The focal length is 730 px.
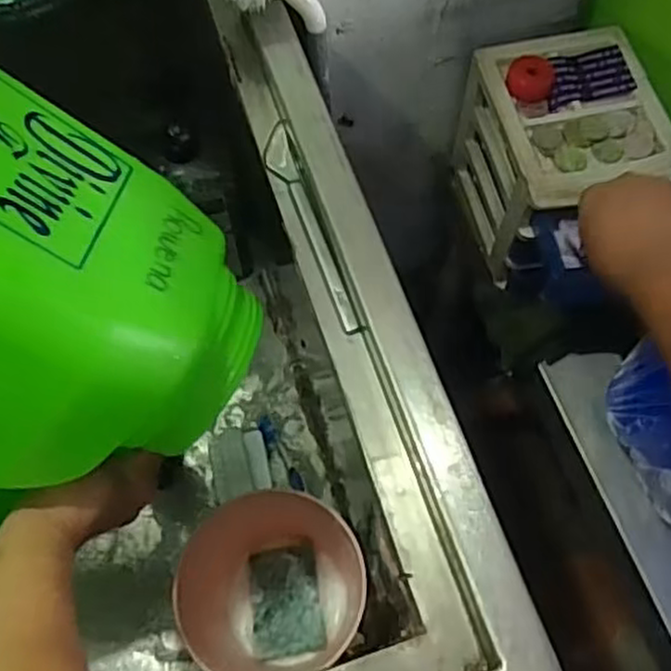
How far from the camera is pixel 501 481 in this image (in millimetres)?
1131

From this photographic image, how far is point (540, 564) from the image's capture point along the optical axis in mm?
1117

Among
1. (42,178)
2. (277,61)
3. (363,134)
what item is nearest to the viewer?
(42,178)

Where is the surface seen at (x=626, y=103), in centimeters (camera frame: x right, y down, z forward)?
(23.9, -19.0, 58.5)

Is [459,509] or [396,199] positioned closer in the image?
[459,509]

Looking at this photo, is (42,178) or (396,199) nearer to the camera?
(42,178)

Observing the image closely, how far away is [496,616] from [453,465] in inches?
2.96

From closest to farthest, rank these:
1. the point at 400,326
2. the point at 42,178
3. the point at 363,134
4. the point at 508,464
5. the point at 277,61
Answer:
the point at 42,178, the point at 400,326, the point at 277,61, the point at 363,134, the point at 508,464

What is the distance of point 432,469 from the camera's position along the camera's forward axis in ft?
1.24

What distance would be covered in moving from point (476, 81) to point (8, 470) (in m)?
0.46

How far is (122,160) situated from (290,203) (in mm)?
108

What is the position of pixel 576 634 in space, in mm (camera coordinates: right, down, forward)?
(365, 452, 1091)

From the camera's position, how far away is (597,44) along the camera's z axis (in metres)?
0.60

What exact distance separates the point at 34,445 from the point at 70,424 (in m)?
0.02

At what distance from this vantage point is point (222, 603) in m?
0.69

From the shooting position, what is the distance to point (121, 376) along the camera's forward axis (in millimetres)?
367

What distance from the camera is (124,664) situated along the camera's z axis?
706 mm

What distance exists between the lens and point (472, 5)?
58.3 cm

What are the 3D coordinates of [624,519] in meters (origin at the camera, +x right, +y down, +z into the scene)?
(0.239, 0.152, 0.595)

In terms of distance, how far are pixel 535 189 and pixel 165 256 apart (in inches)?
11.69

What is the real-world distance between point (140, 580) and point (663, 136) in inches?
25.32

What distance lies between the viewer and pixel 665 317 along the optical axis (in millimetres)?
374

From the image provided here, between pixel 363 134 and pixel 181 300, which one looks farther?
pixel 363 134
